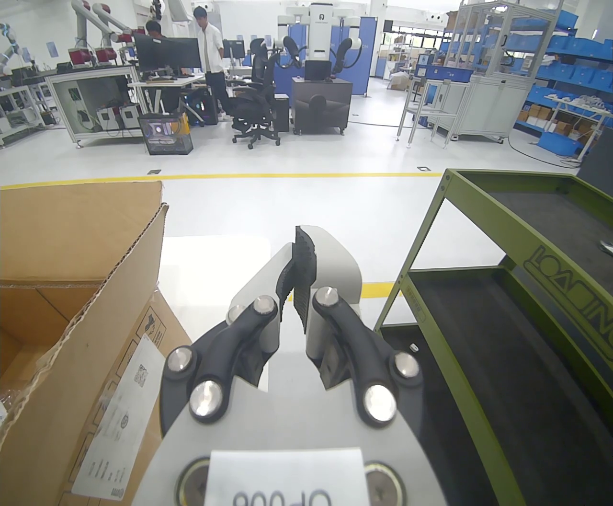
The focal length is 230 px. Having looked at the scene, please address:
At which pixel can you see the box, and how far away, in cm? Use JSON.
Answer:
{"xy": [62, 287], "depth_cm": 27.9}

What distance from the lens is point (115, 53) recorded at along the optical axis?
9.995ft

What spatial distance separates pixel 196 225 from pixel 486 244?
6.819 ft

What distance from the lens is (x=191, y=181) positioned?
2175 millimetres

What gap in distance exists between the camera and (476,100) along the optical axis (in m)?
3.00

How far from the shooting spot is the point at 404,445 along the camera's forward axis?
0.169 ft

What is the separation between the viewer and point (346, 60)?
296.4 centimetres

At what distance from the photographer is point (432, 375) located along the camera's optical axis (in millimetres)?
772

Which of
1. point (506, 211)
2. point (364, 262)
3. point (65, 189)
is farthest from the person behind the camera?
point (364, 262)

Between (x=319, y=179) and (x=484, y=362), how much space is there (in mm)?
1967

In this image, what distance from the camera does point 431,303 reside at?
25.03 inches

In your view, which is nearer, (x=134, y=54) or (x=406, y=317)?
(x=406, y=317)

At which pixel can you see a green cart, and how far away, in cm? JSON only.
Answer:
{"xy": [517, 297], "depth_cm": 64.9}

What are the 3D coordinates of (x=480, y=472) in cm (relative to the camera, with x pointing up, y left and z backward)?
(-63.8, -52.9, -56.8)

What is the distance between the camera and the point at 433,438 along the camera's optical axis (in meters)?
0.64

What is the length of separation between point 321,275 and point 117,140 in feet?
13.87

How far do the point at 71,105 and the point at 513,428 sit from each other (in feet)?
15.54

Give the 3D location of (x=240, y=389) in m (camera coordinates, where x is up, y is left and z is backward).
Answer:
(-0.039, 0.015, -0.062)

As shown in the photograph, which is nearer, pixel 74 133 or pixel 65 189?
pixel 65 189
